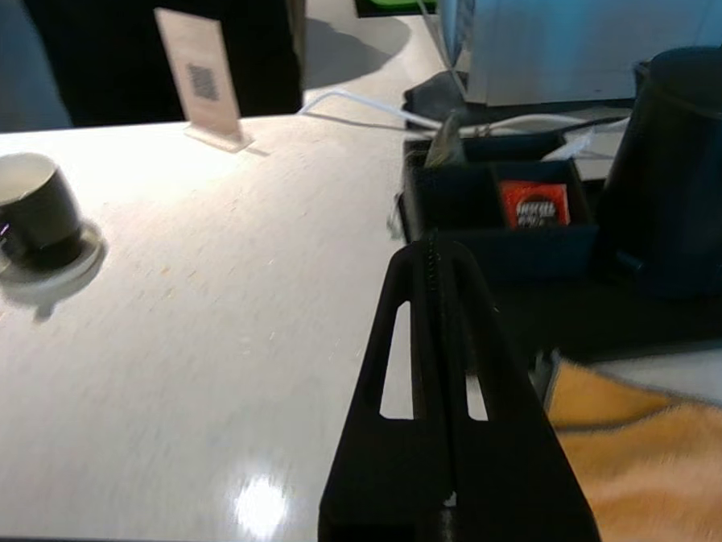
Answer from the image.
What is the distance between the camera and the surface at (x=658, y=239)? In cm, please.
Somewhere near 39.8 centimetres.
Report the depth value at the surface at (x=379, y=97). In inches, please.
Depth: 28.0 inches.
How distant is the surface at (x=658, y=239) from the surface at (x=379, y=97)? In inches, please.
Straight line: 17.0 inches.
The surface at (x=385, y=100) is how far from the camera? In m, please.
Its depth is about 0.702 metres.
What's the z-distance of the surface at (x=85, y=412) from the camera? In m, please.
That's 0.408 metres.
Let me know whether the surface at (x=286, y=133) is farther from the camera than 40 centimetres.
Yep.
